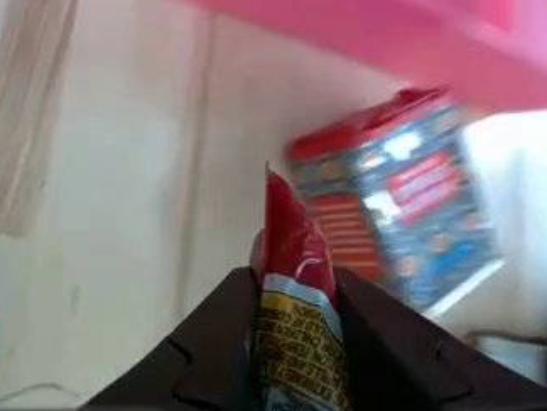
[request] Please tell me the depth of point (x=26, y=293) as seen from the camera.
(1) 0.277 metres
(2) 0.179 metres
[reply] (2)
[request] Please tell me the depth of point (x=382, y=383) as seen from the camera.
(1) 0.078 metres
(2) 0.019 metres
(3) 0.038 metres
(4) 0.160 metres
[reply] (1)
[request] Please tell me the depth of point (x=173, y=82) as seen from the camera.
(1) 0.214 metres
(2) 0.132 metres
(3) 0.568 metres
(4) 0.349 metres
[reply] (1)
